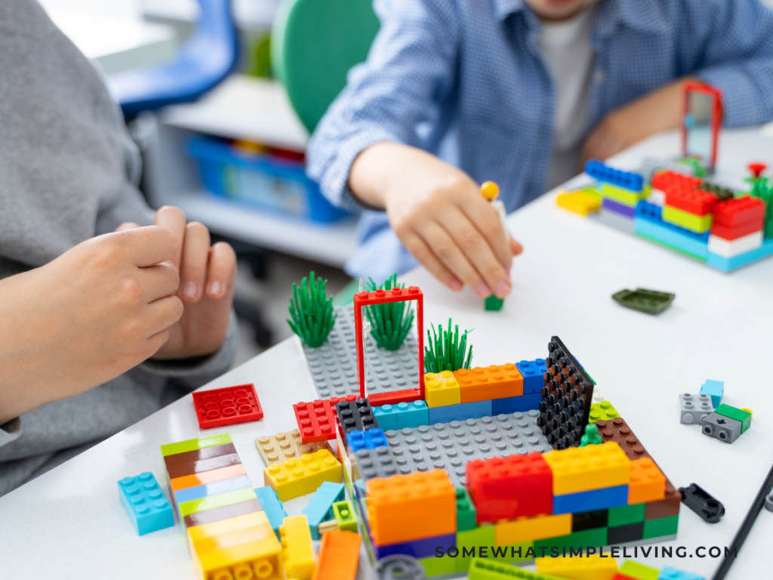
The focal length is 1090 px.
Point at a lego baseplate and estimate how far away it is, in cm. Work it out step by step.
Pixel: (345, 361)
Edges: (306, 356), (417, 367)
Size in pixels = √((417 - 306)² + (367 - 356)²) = 112 px
Actual size ≈ 5.8 cm
Depth = focal length · actual size / size in pixels = 1090 · 5.8 / 112 = 56.4 cm
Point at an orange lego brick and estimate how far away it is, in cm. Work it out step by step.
Pixel: (411, 507)
Edges: (368, 513), (455, 498)
Size in pixels = √((455 - 368)² + (513 - 498)²) = 88 px
Actual size ≈ 3.3 cm
Depth = focal length · actual size / size in pixels = 1090 · 3.3 / 88 = 40.9 cm
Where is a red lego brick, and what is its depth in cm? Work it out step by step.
Pixel: (510, 486)
Edges: (468, 488), (552, 485)
Size in pixels = √((552 - 468)² + (488 - 485)²) = 84 px
Actual size ≈ 3.3 cm
Depth = focal length · actual size / size in pixels = 1090 · 3.3 / 84 = 42.8 cm
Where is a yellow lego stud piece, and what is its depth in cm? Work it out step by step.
Pixel: (588, 468)
Edges: (552, 471), (630, 463)
Size in pixels = √((630 - 552)² + (471 - 463)²) = 78 px
Actual size ≈ 3.1 cm
Depth = focal length · actual size / size in pixels = 1090 · 3.1 / 78 = 43.3 cm
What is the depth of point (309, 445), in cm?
49.9
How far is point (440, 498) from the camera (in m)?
0.41
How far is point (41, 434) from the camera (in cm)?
53.1
